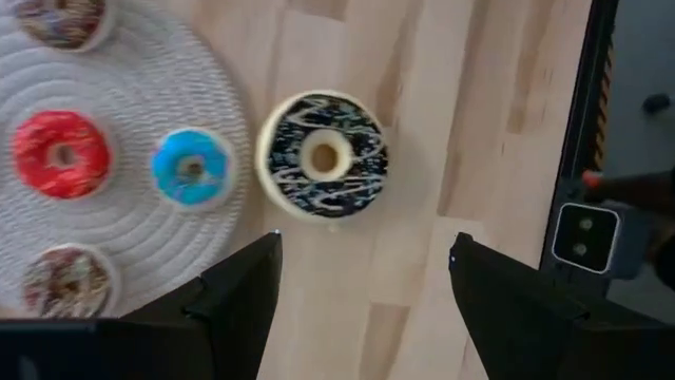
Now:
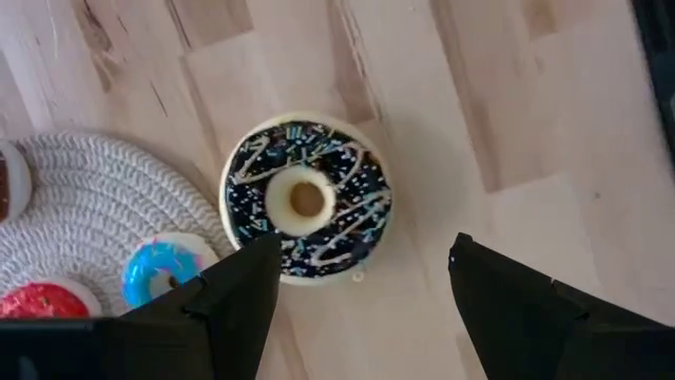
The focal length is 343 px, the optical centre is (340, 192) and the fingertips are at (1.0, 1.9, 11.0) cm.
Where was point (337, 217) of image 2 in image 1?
[345, 178]
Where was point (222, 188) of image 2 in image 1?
[273, 118]
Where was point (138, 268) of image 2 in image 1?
[175, 146]
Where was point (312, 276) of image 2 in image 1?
[308, 210]
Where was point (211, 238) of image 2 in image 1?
[239, 150]
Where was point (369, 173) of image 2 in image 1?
[381, 160]
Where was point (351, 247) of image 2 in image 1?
[345, 203]
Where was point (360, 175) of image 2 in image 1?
[374, 159]
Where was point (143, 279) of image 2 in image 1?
[176, 156]
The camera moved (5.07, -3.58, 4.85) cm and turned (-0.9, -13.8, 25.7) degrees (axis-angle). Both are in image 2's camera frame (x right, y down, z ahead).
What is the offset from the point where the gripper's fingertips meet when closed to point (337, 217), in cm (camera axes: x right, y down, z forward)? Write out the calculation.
Same point in image 1: (345, 178)
Lens distortion: small
Without the rotation = (345, 178) rotated by (0.9, 13.8, -25.7) degrees = (419, 153)
Disparity in x = 419 - 337 = 82 px
Pixels from centre = 419 - 340 = 79 px
Depth = (focal length × move right - pixels from centre × move ahead) / disparity = (343 × 5.07 - 79 × 4.85) / 82 = (1739.01 - 383.15) / 82 = 1355.86 / 82 = 16.5 cm
Right of the camera = (x - centre x) × depth / focal length = (337 - 340) × 16.5 / 343 = -0.1 cm
Down from the camera = (y - centre y) × depth / focal length = (217 - 192) × 16.5 / 343 = 1.2 cm
Offset = (right, down, depth) - fingertips = (-0.1, 1.2, 16.5) - (1.0, 1.9, 11.0) = (-1.1, -0.7, 5.5) cm
If I closed now, would that point be between the fingertips? no
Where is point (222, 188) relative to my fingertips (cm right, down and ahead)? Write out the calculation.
Same point in image 1: (273, 118)
Lens distortion: small
Without the rotation = (273, 118) rotated by (0.9, 13.8, -25.7) degrees = (328, 132)
Disparity in x = 328 - 222 = 106 px
Pixels from centre = 328 - 340 = -12 px
Depth = (focal length × move right - pixels from centre × move ahead) / disparity = (343 × 5.07 - (-12) × 4.85) / 106 = (1739.01 - (-58.2)) / 106 = 1797.21 / 106 = 17.0 cm
Right of the camera = (x - centre x) × depth / focal length = (222 - 340) × 17.0 / 343 = -5.8 cm
Down from the camera = (y - centre y) × depth / focal length = (188 - 192) × 17.0 / 343 = -0.2 cm
Offset = (right, down, depth) - fingertips = (-5.8, -0.2, 17.0) - (1.0, 1.9, 11.0) = (-6.8, -2.1, 6.0) cm
If I closed now, would that point be between the fingertips? no
